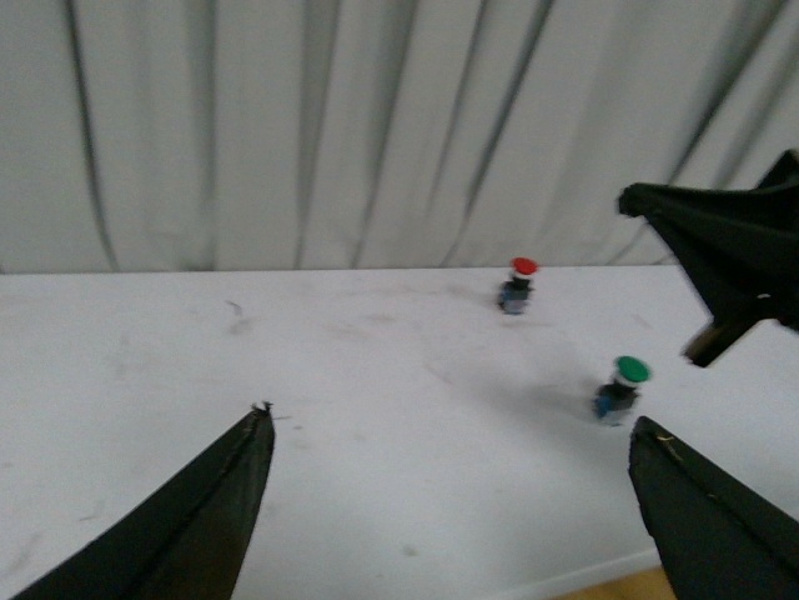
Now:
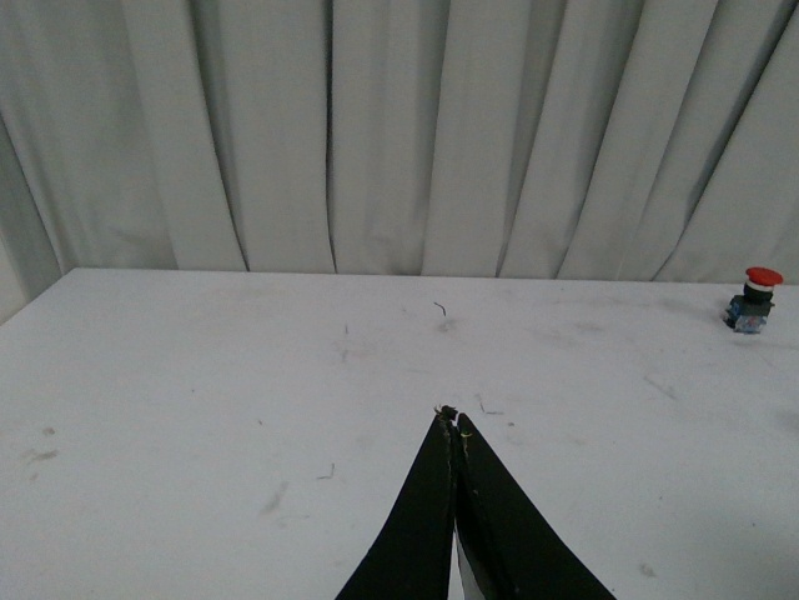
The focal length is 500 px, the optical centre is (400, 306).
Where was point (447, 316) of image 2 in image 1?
[241, 316]
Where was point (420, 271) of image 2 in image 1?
[213, 267]
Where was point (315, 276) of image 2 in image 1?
[90, 277]
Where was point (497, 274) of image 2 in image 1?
[296, 266]
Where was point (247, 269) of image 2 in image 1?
[2, 271]
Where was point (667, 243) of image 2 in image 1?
[451, 234]
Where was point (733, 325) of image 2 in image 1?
[504, 308]
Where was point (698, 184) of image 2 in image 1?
[473, 182]
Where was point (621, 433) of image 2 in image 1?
[400, 423]
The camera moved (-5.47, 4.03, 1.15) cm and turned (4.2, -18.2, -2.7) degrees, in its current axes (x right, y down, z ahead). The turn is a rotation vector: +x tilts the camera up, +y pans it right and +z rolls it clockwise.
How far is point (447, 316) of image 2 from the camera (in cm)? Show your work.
In image 1: (241, 316)
Lens distortion: small
Corrected for the turn = (241, 316) rotated by (-4.2, 18.2, 2.7) degrees = (403, 348)
Parallax in x = 403 - 447 = -44 px
Pixels from centre = 403 - 400 = 3 px
Depth = (focal length * move right - pixels from centre * move ahead) / parallax = (500 * (-5.47) - 3 * 1.15) / (-44) = (-2735 - 3.45) / (-44) = -2738.45 / (-44) = 62.2 cm
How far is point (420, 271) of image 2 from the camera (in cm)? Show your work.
In image 1: (213, 267)
Lens distortion: small
Corrected for the turn = (213, 267) rotated by (-4.2, 18.2, 2.7) degrees = (381, 301)
Parallax in x = 381 - 420 = -39 px
Pixels from centre = 381 - 400 = -19 px
Depth = (focal length * move right - pixels from centre * move ahead) / parallax = (500 * (-5.47) - (-19) * 1.15) / (-39) = (-2735 - (-21.85)) / (-39) = -2713.15 / (-39) = 69.6 cm
